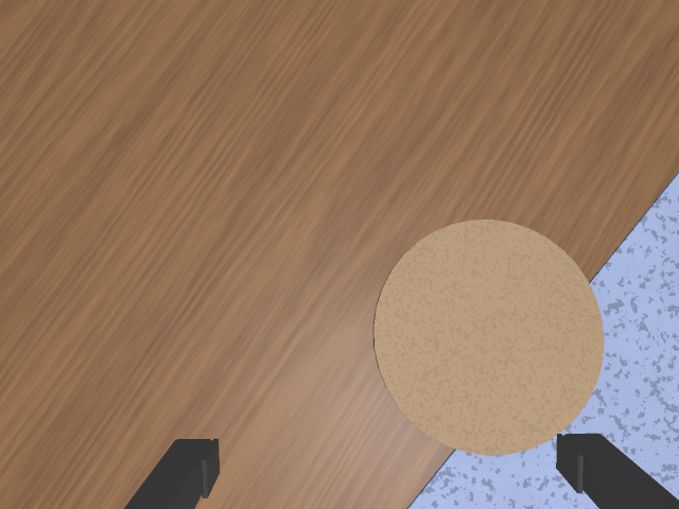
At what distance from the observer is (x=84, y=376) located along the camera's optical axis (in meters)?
0.200

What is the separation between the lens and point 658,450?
0.668 ft

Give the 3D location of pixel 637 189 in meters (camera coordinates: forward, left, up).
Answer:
(0.220, -0.142, 0.031)

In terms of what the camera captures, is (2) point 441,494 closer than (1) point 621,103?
Yes

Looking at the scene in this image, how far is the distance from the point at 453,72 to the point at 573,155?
7.0cm

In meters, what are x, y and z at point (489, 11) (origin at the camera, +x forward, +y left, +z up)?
(0.228, -0.074, 0.120)

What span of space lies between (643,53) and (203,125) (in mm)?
218

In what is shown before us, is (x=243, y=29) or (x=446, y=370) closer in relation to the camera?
(x=446, y=370)

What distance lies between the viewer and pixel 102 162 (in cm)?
21.2

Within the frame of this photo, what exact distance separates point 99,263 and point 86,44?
4.15 inches

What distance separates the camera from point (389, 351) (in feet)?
0.658

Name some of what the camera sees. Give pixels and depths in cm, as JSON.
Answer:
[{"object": "coaster", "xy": [488, 337], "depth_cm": 20.3}]

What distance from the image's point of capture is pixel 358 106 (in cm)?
22.0

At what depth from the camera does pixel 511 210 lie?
0.216 m

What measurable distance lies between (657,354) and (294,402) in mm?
165

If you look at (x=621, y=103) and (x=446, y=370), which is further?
(x=621, y=103)

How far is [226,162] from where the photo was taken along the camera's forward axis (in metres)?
0.214

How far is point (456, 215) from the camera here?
21.5cm
